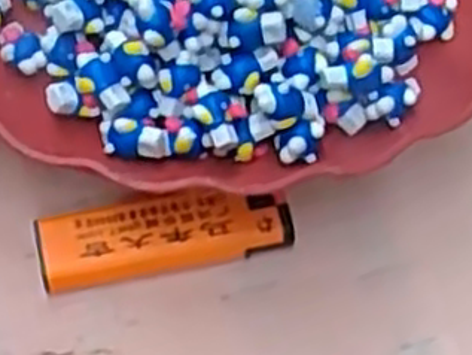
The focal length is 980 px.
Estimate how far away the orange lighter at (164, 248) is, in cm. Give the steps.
Endpoints: (38, 258), (289, 210)
Real span ≈ 8.1 cm
Span in pixels = √((289 - 38)² + (258 - 210)²) = 256 px
Distance = focal length · real span / span in pixels = 980 · 8.1 / 256 = 31.0 cm
